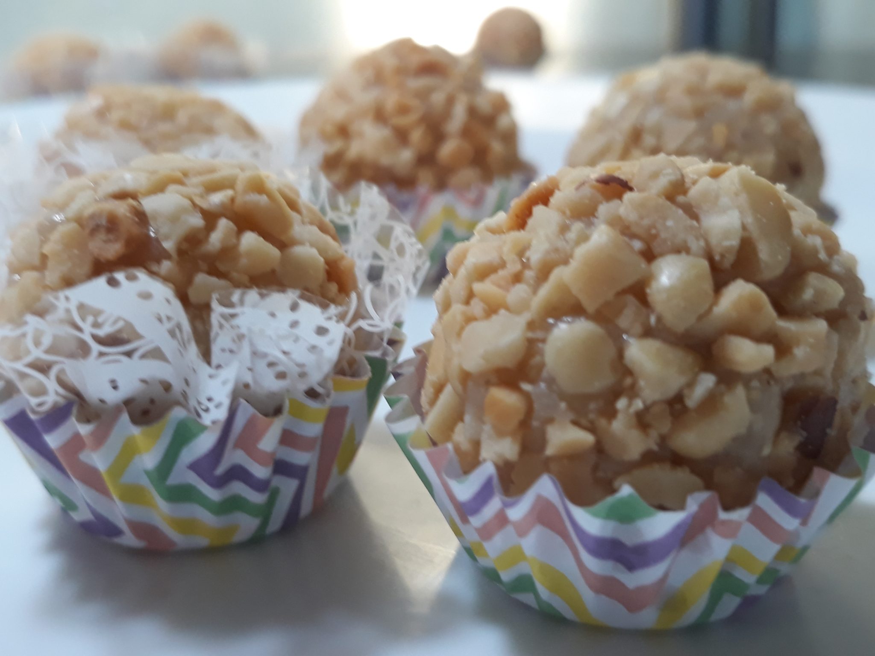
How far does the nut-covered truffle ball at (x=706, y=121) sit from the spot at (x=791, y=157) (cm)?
Roughly 1.3cm.
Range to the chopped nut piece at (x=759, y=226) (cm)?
Roughly 11.8cm.
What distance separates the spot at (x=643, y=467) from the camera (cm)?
Roughly 11.6cm.
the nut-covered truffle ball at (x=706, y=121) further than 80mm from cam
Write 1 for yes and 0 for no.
1
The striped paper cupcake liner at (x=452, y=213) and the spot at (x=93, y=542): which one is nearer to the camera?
The spot at (x=93, y=542).
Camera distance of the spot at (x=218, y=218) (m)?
Roughly 0.133m.
